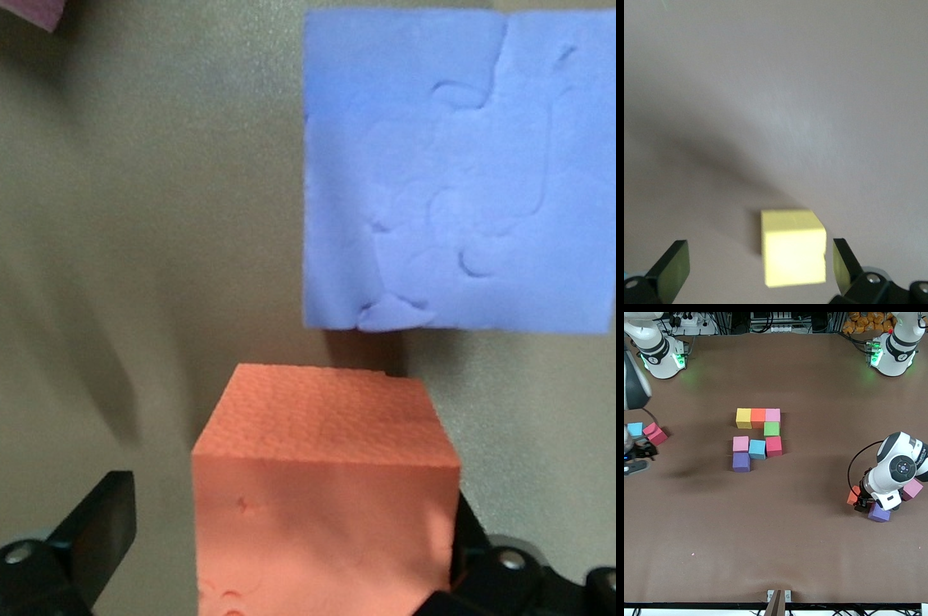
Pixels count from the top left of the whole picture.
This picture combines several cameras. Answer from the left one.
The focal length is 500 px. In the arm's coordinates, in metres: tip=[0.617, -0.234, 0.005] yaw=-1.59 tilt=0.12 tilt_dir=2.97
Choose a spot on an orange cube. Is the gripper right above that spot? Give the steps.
Orange cube: at (325, 494)
Going straight down, the gripper lands at: (284, 484)
Error right in the picture ≈ 0.014 m
Error up in the picture ≈ 0.032 m (measured parallel to the ground, though from here the point appears below the landing spot)
Picture right, in the arm's axes = (cos(yaw), sin(yaw)) = (cos(-1.59), sin(-1.59)) = (-0.019, -1.000)
Picture up, in the arm's axes = (-sin(yaw), cos(yaw)) = (1.000, -0.019)
Move = error right * picture right + error up * picture up = 0.014 * (-0.019, -1.000) + 0.032 * (1.000, -0.019) = (0.032, -0.015) m
New position = tip + move = (0.617, -0.234) + (0.032, -0.015) = (0.649, -0.249) m
Length of the move = sqrt(0.032^2 + (-0.015)^2) = 0.035 m
Lined up (within 0.02 m)? 0.035 >= 0.02, so no
